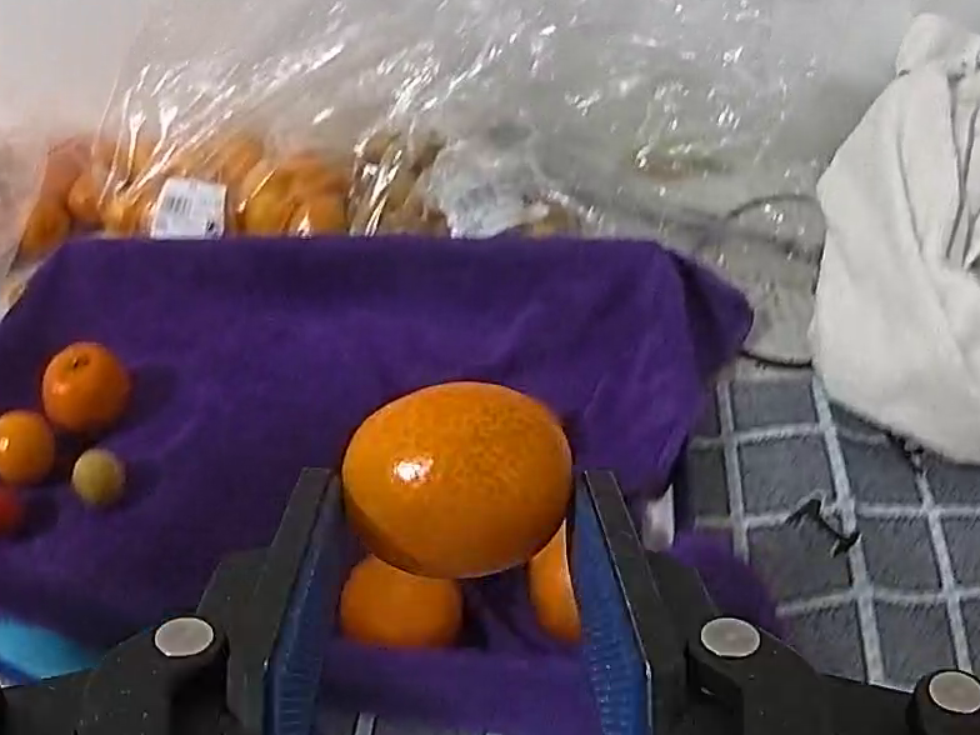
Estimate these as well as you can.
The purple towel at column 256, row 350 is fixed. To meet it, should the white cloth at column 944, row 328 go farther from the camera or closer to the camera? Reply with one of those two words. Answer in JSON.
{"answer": "farther"}

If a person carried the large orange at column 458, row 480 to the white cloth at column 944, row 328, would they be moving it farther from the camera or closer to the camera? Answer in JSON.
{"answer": "farther"}

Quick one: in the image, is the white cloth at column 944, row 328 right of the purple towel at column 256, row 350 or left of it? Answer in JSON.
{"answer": "right"}

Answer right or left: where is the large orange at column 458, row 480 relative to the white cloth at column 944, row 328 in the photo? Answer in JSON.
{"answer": "left"}

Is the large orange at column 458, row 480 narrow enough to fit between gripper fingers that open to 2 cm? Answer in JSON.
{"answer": false}

